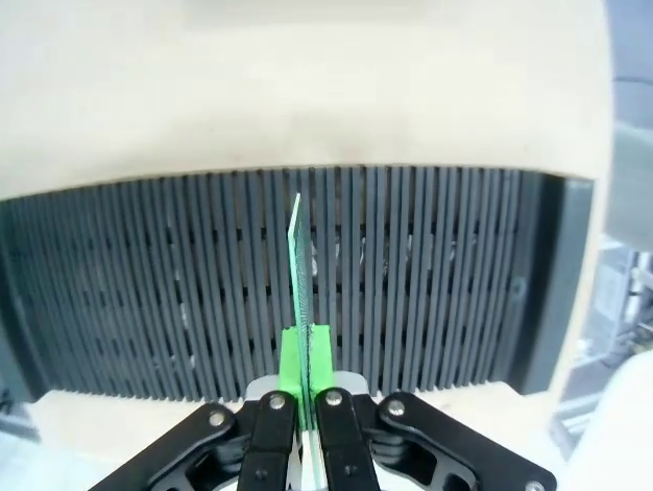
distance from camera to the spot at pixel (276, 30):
9 inches
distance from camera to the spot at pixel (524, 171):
9 inches
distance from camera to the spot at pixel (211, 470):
4 inches
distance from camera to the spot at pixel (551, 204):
9 inches
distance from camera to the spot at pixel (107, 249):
9 inches
